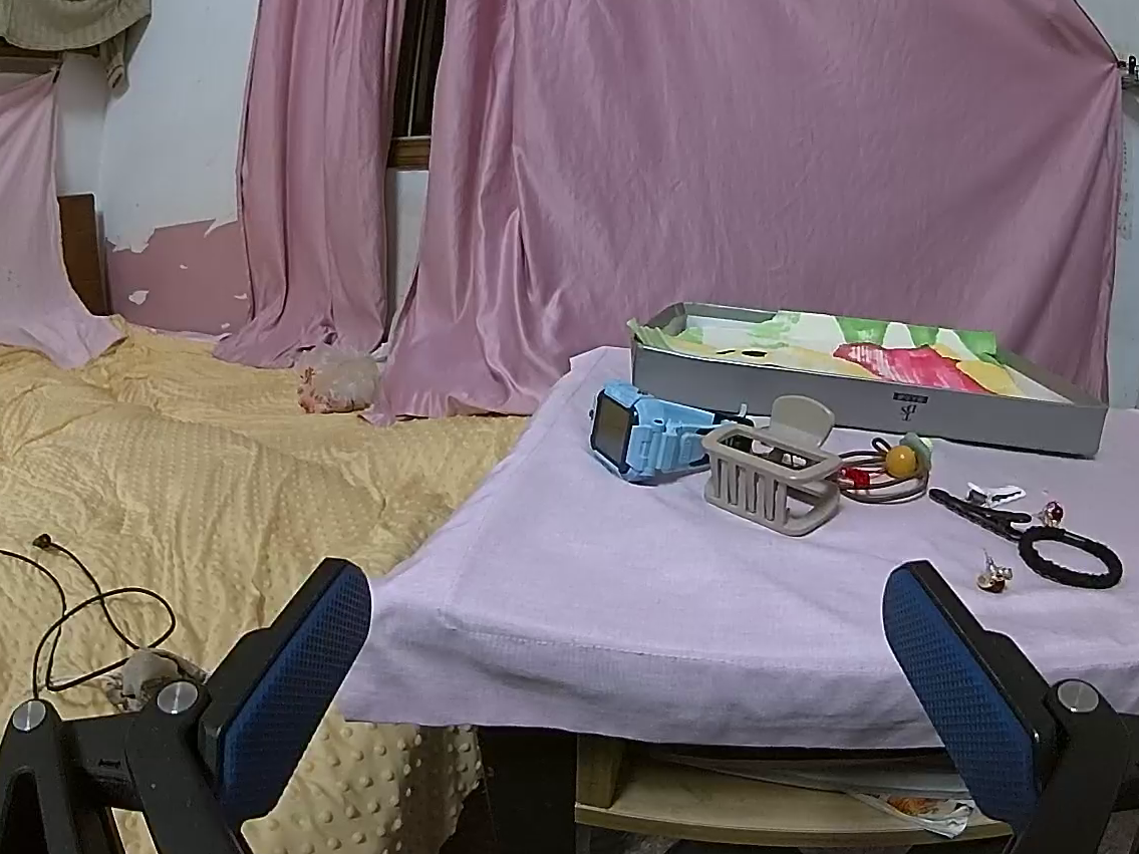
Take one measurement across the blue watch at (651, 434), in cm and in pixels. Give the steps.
True size: about 4.0 cm
Edges: (635, 482), (663, 401)
Size in the image = sqrt((663 - 635)^2 + (482 - 401)^2) = 86 px
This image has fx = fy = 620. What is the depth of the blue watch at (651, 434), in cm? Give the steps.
Distance = focal length * true size / size in the image = 620 * 4.0 / 86 = 28.8 cm
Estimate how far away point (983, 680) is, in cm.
6.9
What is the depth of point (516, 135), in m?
1.141
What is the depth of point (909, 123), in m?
1.103
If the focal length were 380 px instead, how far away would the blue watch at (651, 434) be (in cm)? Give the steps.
Distance = focal length * true size / size in the image = 380 * 4.0 / 86 = 17.7 cm
